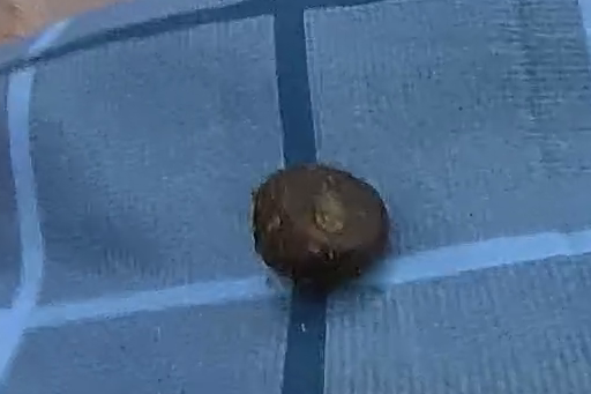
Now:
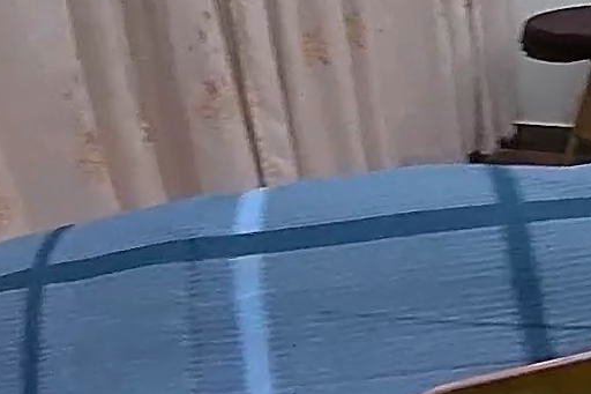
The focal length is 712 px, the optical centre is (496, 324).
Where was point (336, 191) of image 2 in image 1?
out of view
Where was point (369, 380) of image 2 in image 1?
out of view
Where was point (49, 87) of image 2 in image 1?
out of view
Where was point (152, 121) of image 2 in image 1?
out of view
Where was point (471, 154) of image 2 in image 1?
out of view
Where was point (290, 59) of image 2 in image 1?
out of view
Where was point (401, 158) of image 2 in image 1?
out of view
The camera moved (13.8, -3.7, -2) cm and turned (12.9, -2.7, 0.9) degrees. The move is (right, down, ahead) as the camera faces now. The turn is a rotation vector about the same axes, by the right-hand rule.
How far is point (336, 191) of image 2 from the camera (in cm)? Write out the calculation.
Same point in image 1: out of view, so can't triangulate
Depth ≈ 28.2 cm
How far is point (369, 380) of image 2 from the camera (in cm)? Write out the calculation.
Same point in image 1: out of view, so can't triangulate
Depth ≈ 25.3 cm
